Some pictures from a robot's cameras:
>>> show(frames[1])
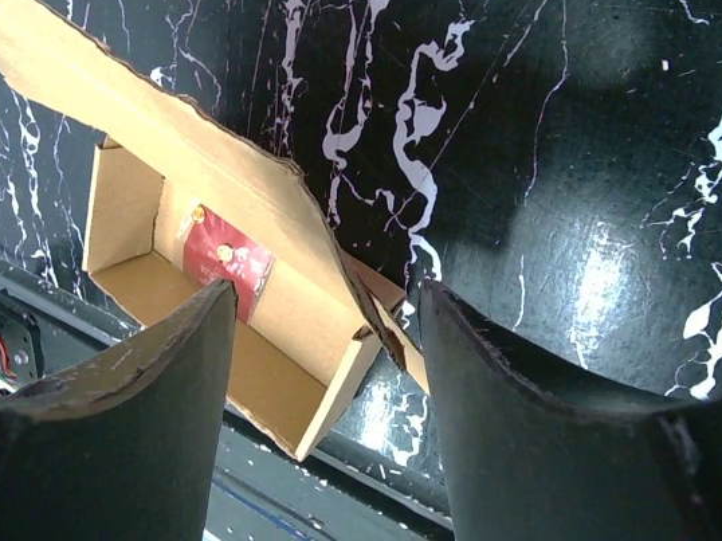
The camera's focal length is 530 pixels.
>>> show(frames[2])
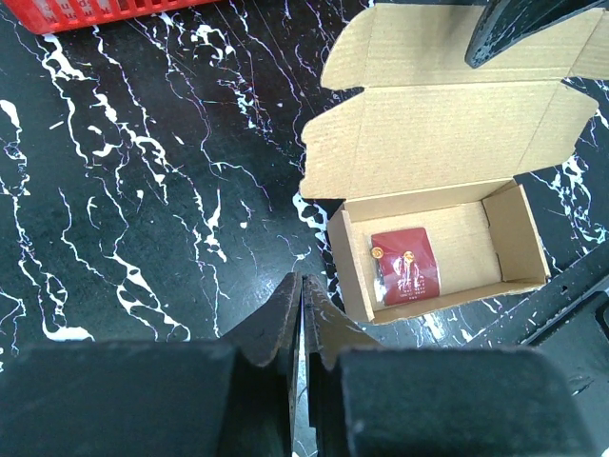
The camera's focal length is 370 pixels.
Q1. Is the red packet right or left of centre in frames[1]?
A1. left

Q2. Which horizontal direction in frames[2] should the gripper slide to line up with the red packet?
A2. right

